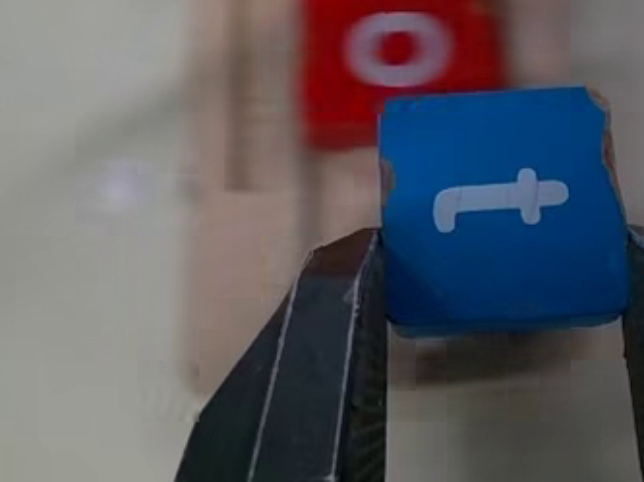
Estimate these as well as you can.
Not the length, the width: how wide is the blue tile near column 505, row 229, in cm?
2.9 centimeters

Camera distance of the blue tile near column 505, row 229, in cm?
Looks like 9.3 centimeters.

